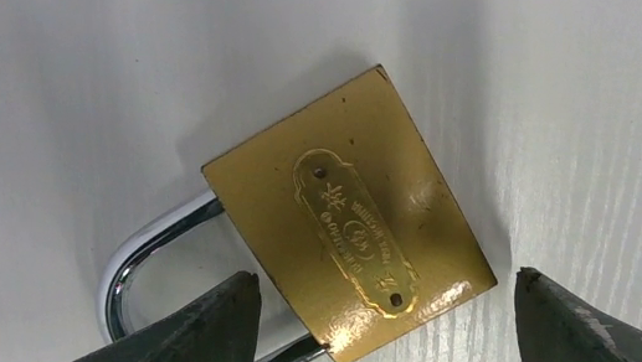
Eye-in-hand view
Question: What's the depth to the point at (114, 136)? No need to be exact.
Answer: About 146 millimetres

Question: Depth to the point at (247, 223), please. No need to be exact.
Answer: About 137 millimetres

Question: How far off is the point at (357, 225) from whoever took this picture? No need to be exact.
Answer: About 135 millimetres

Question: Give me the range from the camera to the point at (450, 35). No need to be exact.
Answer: About 137 millimetres

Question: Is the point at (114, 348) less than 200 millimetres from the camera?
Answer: Yep

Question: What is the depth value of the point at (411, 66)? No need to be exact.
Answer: About 139 millimetres

